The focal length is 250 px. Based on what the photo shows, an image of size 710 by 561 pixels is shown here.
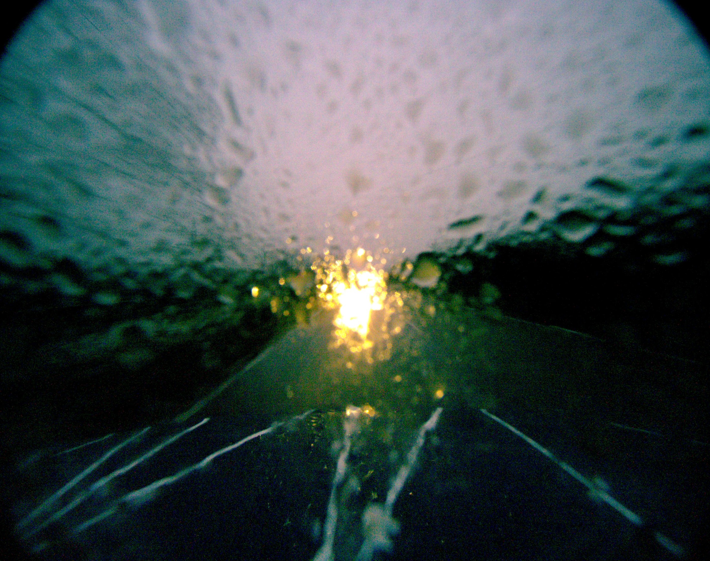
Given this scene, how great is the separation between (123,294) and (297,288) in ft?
48.8

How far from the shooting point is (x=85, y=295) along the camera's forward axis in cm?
1877

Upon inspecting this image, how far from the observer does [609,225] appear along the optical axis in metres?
10.8

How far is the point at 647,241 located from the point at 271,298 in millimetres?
21775

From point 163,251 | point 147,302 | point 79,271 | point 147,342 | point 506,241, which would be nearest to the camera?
point 163,251

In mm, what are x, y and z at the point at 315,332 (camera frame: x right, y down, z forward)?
(-1376, 1649, 8388)

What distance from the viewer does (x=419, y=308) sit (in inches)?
560

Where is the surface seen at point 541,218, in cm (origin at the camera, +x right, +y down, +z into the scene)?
(1106, -386, 1490)

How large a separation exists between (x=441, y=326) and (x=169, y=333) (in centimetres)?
1943

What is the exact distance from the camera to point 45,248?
8533mm

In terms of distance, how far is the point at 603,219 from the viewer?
11232mm

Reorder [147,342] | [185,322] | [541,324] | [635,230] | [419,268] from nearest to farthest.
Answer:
[541,324] → [635,230] → [147,342] → [185,322] → [419,268]

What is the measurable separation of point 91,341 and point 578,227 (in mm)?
28953

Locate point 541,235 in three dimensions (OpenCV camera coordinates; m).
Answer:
(10.72, -2.79, 14.46)

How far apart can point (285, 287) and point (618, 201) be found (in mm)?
22135

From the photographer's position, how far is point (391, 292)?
31.3 m

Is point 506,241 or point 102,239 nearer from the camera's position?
point 102,239

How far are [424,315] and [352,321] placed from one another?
349cm

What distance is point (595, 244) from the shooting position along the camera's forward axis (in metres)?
11.9

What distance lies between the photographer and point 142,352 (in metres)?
13.1

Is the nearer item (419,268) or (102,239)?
(102,239)

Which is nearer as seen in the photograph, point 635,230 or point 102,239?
point 102,239

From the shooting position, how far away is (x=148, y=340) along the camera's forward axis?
1643 centimetres
